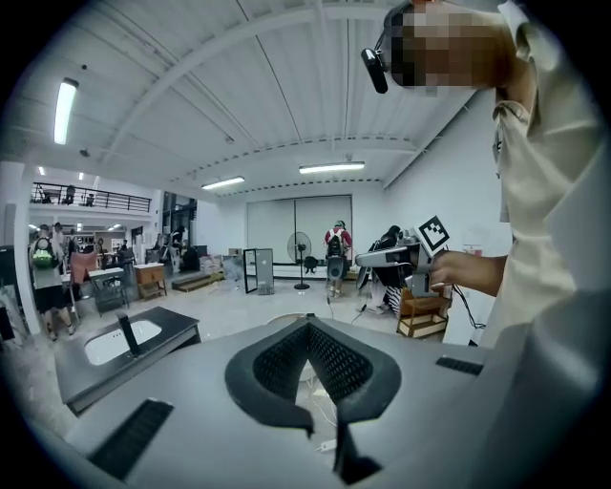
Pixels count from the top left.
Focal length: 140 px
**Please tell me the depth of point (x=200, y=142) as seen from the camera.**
About 5.9 feet

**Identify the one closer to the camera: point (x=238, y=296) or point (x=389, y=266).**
Point (x=389, y=266)

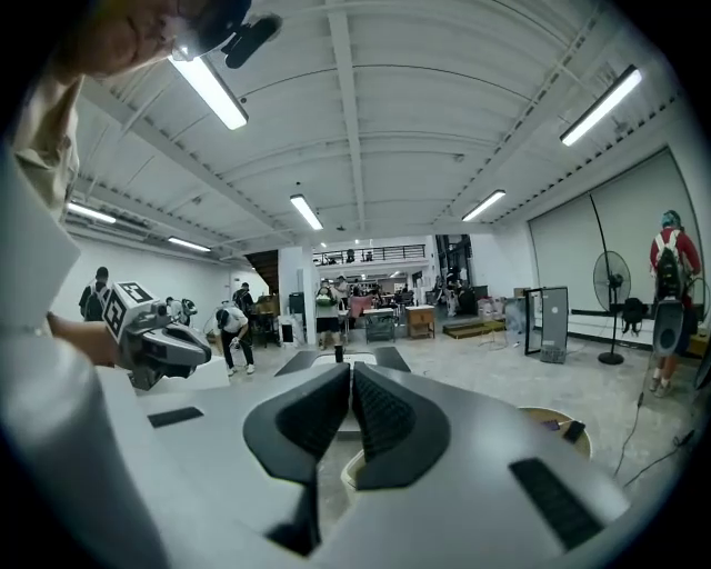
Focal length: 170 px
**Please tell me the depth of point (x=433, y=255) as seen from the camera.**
About 16.2 feet

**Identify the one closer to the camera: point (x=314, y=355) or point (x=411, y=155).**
Point (x=314, y=355)

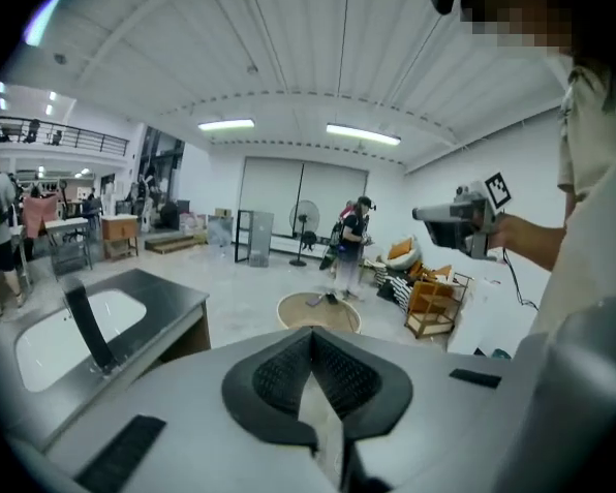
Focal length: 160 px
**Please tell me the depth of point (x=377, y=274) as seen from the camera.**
About 9.7 feet

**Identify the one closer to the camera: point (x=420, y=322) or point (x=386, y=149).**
Point (x=420, y=322)

